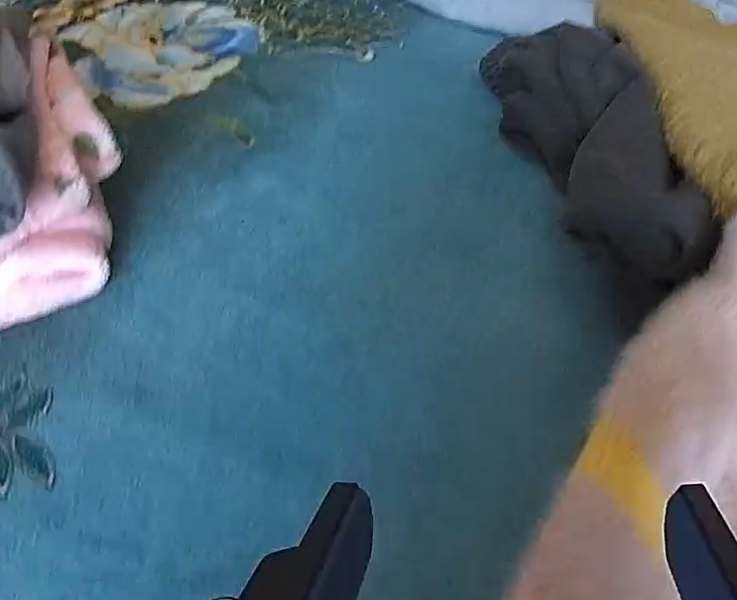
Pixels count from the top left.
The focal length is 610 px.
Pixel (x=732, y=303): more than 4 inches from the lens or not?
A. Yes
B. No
A

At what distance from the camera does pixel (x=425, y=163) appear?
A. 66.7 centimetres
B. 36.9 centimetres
B

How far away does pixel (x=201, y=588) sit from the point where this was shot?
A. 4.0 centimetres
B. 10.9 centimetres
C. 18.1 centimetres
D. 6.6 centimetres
C

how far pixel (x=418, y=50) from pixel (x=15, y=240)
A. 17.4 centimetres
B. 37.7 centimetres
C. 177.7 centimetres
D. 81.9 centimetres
B

